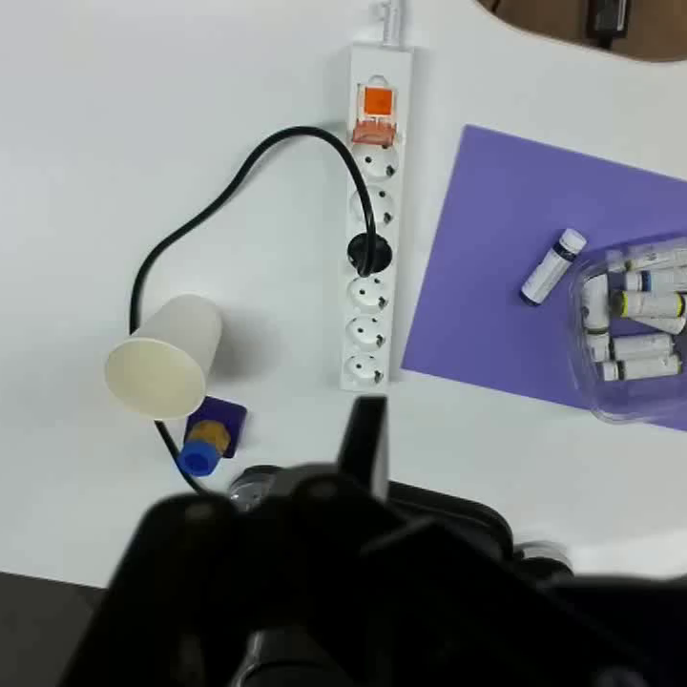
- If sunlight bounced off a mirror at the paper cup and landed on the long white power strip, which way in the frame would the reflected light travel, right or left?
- Right
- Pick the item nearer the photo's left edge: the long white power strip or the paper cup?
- The paper cup
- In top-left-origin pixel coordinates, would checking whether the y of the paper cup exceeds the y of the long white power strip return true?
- Yes
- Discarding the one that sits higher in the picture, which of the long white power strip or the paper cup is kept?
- The paper cup
